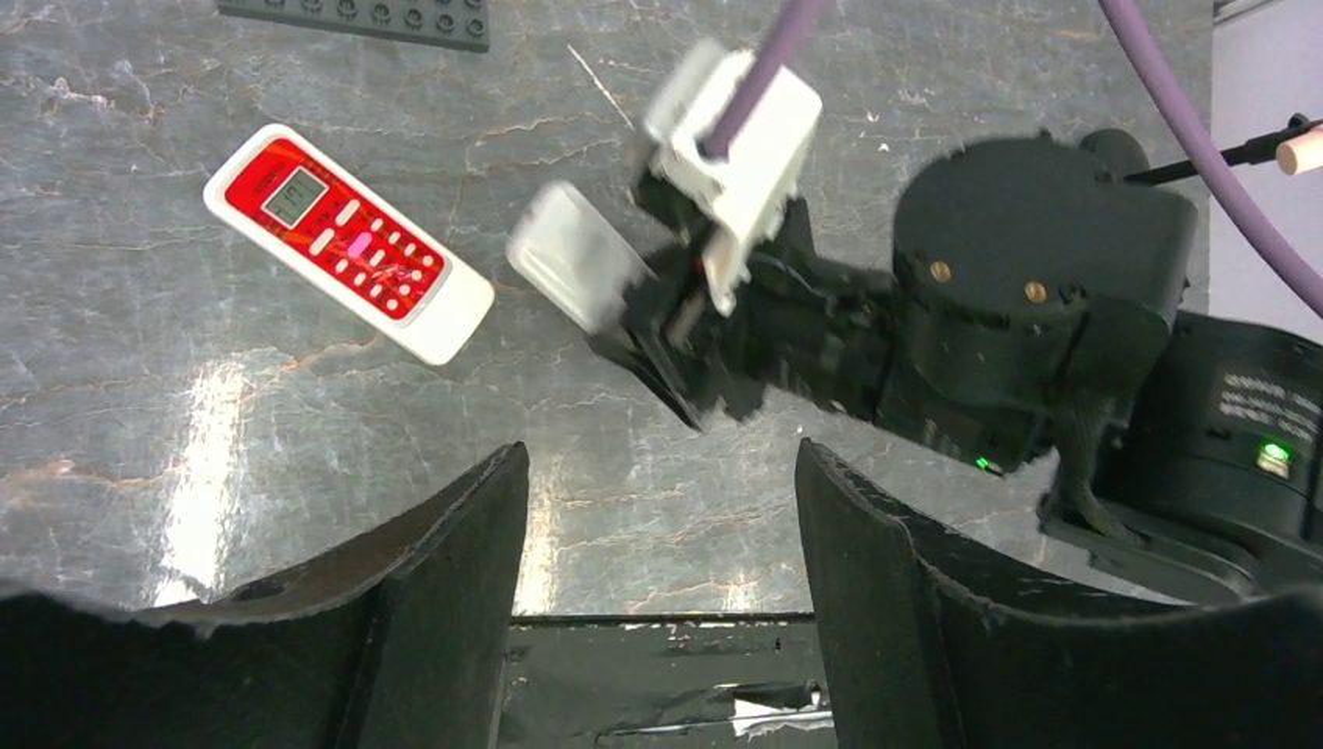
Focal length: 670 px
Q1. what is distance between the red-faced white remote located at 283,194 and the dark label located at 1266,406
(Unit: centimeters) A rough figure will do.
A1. 39

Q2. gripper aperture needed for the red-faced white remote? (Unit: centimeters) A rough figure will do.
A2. 5

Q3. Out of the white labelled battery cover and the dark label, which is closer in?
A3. dark label

